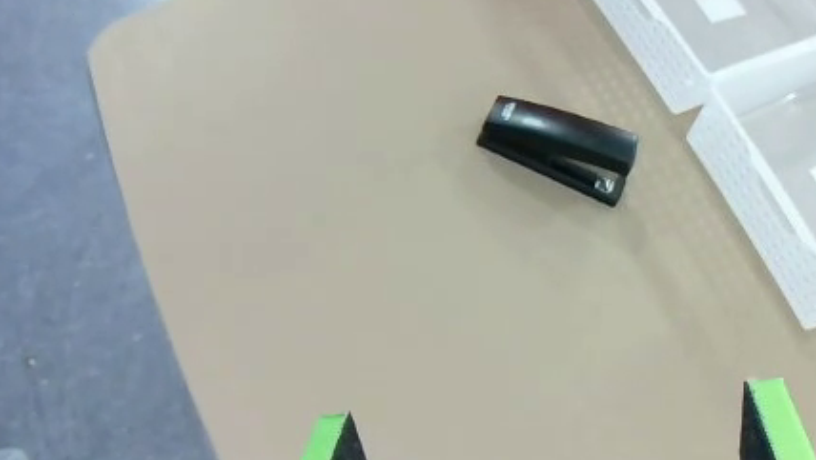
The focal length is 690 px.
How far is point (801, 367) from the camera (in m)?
0.508
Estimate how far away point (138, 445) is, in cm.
121.0
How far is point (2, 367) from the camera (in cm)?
120.7
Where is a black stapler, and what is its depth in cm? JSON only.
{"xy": [582, 153], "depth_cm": 49.6}
